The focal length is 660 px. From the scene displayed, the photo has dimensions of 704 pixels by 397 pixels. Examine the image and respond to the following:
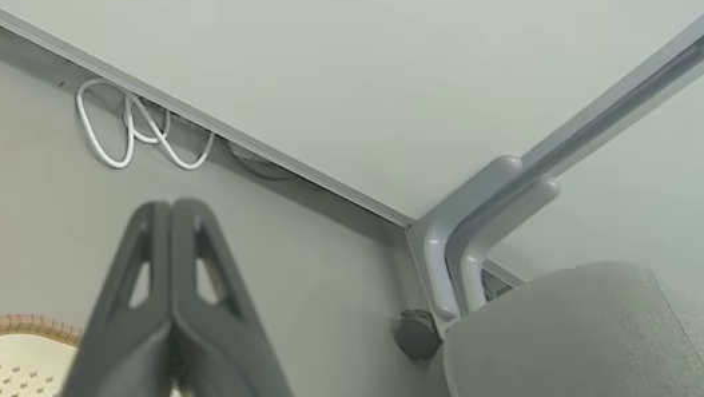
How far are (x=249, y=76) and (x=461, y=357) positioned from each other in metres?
0.40

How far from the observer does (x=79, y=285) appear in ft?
2.02

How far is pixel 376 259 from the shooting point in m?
1.03

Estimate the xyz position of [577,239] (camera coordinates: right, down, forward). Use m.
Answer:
(0.328, 0.061, 1.083)

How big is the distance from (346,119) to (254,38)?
17.3cm

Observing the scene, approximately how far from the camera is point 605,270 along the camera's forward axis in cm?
70.8

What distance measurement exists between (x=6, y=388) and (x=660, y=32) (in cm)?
78.9

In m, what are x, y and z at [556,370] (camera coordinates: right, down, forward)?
(0.180, 0.156, 0.656)

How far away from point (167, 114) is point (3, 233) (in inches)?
13.30

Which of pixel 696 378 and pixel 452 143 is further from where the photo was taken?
pixel 452 143

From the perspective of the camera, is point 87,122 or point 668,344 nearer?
point 668,344

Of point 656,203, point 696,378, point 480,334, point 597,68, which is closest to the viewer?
point 696,378

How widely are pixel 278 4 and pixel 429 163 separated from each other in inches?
12.79

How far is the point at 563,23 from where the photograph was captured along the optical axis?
2.645ft

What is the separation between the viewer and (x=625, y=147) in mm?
963

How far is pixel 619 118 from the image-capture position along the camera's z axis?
36.27 inches

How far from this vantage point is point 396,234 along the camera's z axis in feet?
3.66

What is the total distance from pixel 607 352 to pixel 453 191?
38.4 centimetres

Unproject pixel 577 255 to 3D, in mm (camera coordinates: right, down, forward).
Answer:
(335, 86, 1107)

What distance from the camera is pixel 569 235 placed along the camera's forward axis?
3.536ft

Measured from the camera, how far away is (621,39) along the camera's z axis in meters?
0.83

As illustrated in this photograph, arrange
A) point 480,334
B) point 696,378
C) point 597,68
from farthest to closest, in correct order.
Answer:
point 597,68, point 480,334, point 696,378
